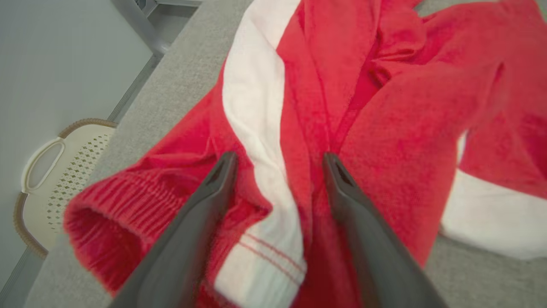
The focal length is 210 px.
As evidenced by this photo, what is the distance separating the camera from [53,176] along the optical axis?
41.9 cm

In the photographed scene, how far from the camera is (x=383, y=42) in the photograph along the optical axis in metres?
0.139

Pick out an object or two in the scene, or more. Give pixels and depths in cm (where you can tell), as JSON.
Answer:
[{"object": "cream perforated basket", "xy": [71, 170], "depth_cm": 44.6}, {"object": "garment", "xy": [384, 128]}]

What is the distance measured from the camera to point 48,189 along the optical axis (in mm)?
414

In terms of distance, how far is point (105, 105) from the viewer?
48.5 centimetres

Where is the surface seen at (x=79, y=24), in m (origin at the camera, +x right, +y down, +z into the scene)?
(-0.376, -0.238, 0.383)

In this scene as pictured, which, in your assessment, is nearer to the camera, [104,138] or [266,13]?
[266,13]

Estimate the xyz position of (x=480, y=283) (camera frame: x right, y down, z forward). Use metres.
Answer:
(0.096, 0.064, 0.090)

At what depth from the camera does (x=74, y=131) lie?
0.436m

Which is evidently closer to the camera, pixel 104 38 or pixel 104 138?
pixel 104 38

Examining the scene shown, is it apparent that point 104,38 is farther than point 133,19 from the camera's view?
No

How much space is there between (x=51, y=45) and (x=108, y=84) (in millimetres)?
127

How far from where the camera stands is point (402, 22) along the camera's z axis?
0.141 metres

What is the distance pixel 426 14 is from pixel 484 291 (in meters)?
0.186

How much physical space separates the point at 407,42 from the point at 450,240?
124mm

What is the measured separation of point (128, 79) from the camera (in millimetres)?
518

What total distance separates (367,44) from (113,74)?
56.3 centimetres

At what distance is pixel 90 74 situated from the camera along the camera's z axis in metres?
0.432
